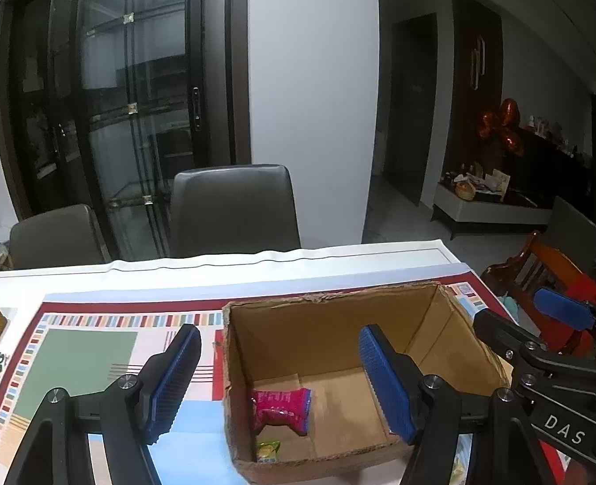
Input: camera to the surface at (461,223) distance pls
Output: roughly 2111 mm
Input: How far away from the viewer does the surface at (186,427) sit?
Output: roughly 252 mm
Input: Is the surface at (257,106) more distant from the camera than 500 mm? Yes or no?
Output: yes
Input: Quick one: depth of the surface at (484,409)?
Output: roughly 62 mm
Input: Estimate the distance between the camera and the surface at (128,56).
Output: roughly 888 mm
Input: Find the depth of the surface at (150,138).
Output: roughly 1147 mm
